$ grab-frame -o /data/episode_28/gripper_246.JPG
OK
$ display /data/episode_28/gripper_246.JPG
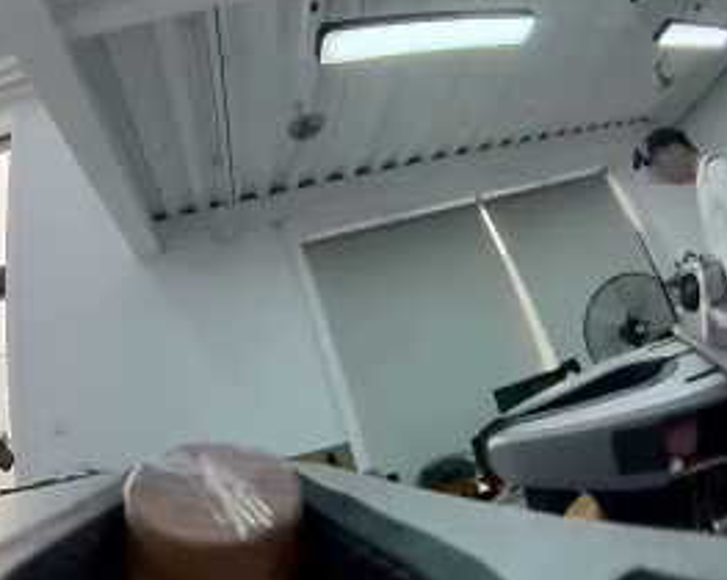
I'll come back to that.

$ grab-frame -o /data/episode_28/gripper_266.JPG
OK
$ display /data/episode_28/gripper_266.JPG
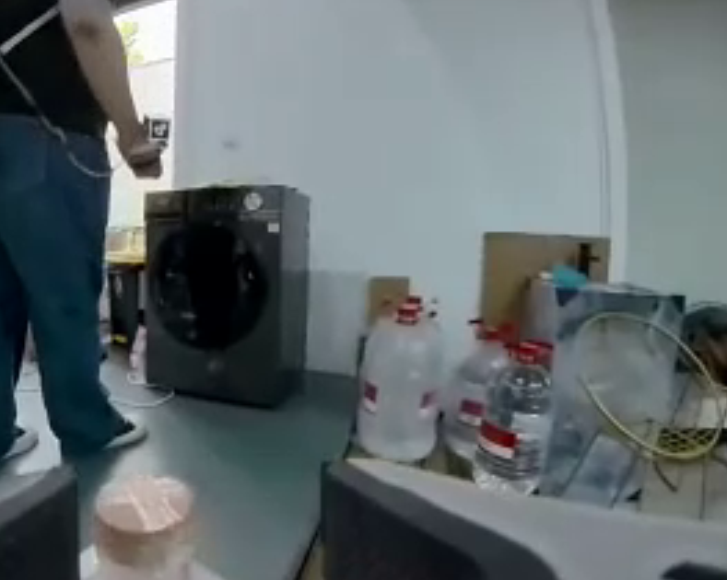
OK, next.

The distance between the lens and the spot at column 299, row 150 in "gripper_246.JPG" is 296 cm.
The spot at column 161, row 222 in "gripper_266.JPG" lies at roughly 152 cm from the camera.
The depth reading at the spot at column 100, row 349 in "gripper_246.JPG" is 261 cm.
